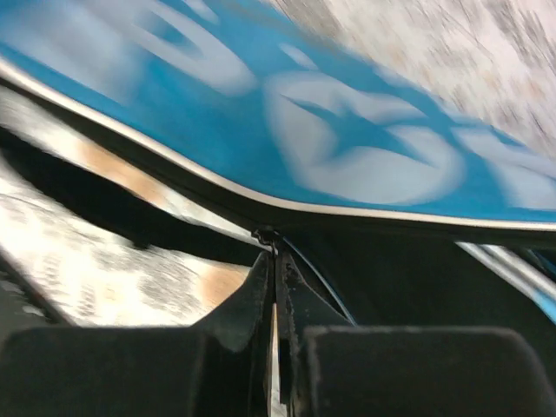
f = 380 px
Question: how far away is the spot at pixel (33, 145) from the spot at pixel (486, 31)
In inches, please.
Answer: Around 15.3 inches.

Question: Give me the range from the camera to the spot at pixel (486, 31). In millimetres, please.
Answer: Close to 325 millimetres.

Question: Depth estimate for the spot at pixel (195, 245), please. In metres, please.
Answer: Depth: 0.307 metres.

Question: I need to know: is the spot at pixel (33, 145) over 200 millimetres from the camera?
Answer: yes

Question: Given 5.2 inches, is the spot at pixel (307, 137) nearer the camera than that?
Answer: no

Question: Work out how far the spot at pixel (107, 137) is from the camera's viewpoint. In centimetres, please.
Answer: It's about 29.4 centimetres away.

